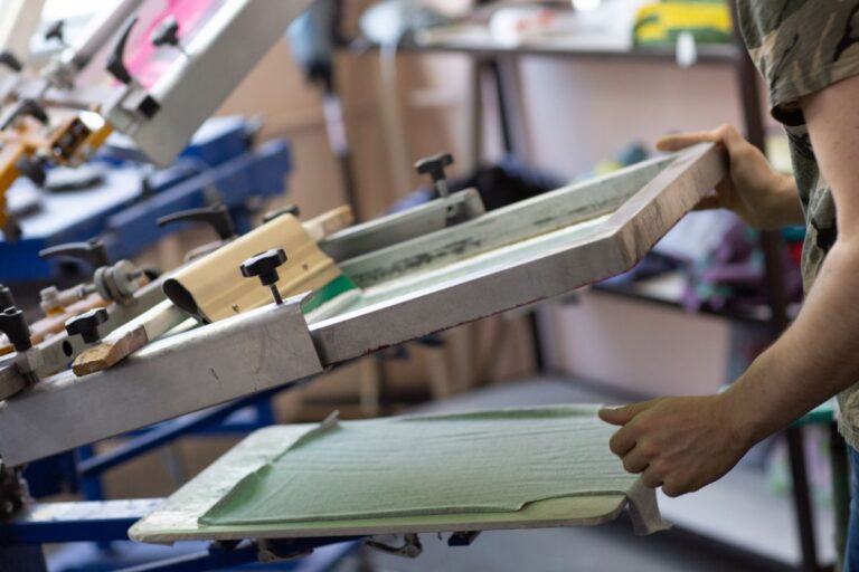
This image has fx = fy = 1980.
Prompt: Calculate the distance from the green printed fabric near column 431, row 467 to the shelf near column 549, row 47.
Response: 1.886 metres

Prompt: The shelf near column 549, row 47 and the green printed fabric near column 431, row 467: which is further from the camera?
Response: the shelf

